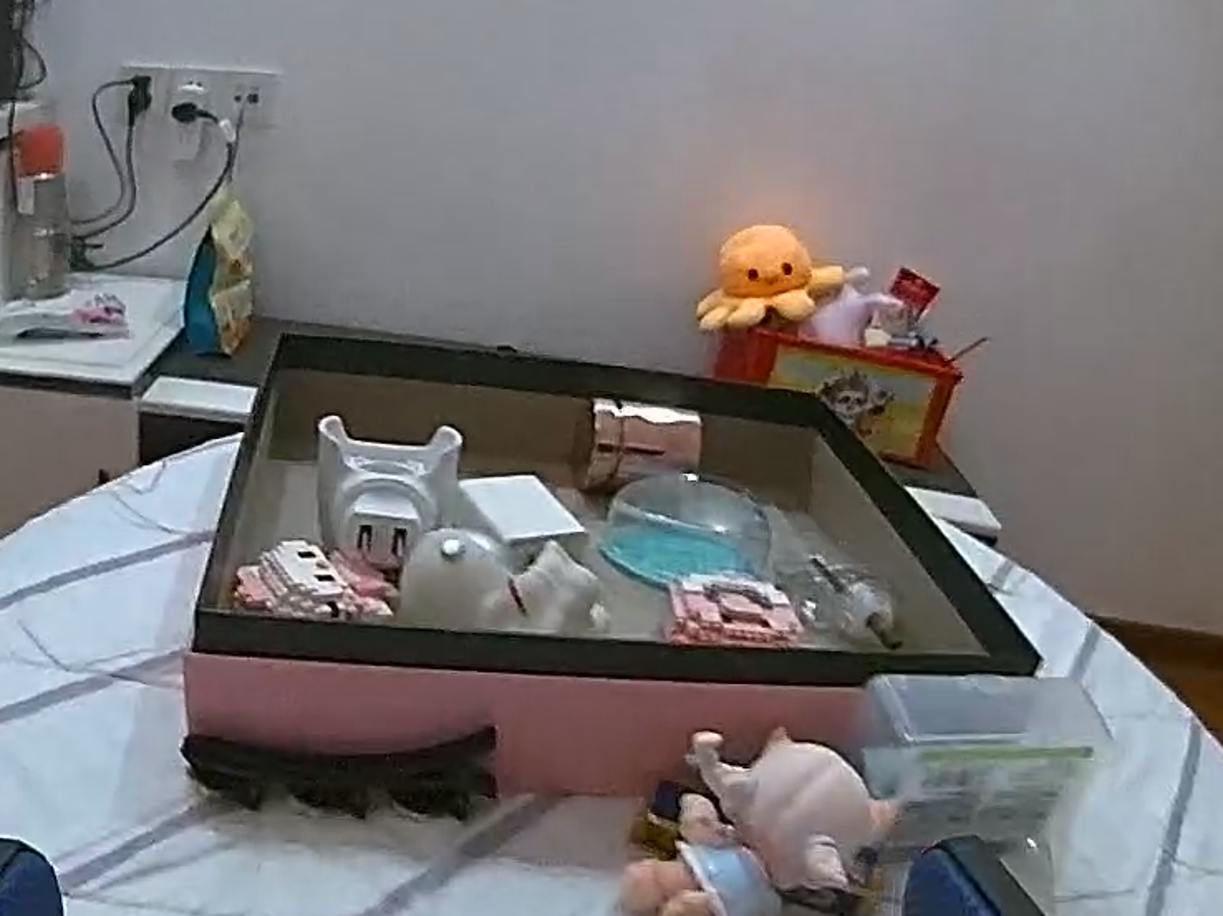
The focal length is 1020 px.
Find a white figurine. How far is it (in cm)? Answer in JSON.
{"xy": [381, 489], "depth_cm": 37.4}
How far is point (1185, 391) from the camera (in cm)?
155.5
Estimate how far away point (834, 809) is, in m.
0.26
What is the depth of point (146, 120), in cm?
140.8
